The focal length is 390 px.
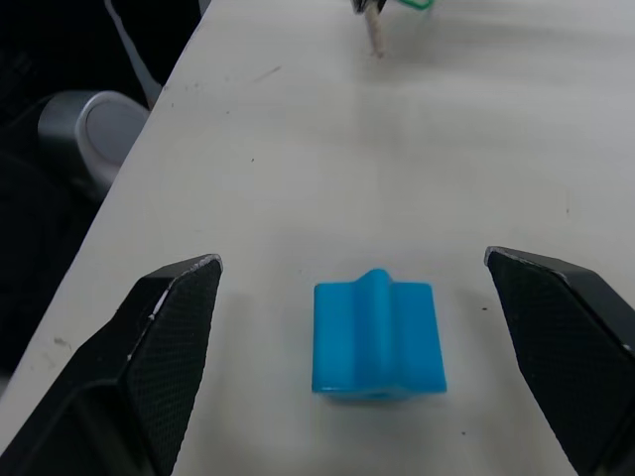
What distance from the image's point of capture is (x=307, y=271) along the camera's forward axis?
0.127 m

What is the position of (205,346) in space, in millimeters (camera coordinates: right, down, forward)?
(-26, 26, 91)

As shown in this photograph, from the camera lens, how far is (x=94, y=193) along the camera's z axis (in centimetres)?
31.8

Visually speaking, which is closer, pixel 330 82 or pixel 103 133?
pixel 330 82

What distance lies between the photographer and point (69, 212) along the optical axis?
0.302 meters

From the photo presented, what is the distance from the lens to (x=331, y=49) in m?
0.182

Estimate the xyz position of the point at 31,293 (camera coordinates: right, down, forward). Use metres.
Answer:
(-0.197, 0.040, 0.264)

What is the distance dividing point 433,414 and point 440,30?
0.568ft

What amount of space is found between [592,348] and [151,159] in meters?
0.151

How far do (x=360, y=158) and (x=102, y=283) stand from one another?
10.2cm

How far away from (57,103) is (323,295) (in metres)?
0.331

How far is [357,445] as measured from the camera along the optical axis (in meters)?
0.101

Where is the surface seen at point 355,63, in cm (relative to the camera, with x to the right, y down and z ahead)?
(1.7, -7.8, 17.7)

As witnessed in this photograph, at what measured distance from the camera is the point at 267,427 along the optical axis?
10.2 centimetres

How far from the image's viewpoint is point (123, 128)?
0.324 metres

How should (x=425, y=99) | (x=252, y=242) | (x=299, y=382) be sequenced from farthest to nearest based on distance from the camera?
(x=425, y=99), (x=252, y=242), (x=299, y=382)

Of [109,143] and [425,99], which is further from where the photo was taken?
[109,143]

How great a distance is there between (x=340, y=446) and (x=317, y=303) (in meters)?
0.038

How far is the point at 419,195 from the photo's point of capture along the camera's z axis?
141 mm

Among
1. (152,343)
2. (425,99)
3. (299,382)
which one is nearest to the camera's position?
(152,343)

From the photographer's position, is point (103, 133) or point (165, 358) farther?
point (103, 133)

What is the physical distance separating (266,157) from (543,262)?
0.104 m

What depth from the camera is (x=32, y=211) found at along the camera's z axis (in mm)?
274
